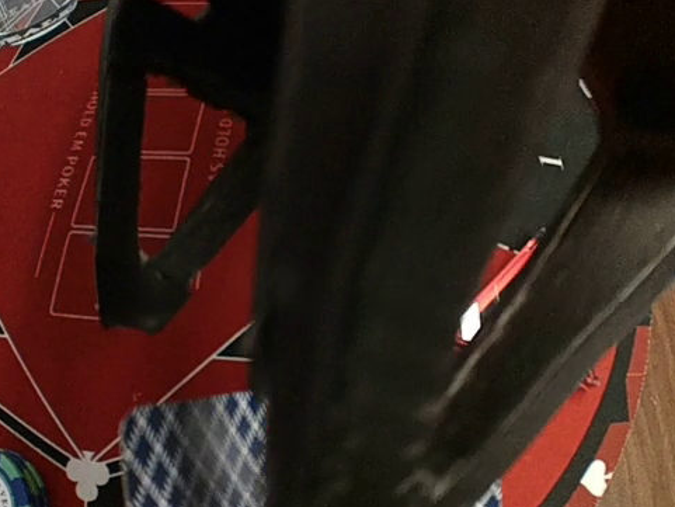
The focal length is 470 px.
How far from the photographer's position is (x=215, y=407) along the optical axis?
0.063 m

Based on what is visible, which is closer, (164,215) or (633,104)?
(633,104)

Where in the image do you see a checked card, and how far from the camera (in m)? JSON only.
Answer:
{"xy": [198, 495], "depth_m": 0.056}

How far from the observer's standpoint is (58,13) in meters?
0.220

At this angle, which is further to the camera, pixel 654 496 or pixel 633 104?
pixel 654 496

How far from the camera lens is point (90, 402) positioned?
14.4cm

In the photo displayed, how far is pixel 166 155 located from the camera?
0.190m

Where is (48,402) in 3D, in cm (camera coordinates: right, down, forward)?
(-10.4, 5.1, 14.1)

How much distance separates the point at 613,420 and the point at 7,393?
23.6 cm

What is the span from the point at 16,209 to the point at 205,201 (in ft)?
0.395

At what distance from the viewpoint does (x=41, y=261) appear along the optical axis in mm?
163

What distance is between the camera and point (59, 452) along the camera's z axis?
135mm

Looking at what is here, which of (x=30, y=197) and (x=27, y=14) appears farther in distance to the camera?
(x=27, y=14)

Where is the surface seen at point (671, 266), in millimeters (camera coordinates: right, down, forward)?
(35, 1, 41)

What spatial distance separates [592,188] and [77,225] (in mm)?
183

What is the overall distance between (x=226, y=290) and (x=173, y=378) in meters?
0.037

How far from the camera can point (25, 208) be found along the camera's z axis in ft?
0.565

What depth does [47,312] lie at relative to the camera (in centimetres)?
15.5
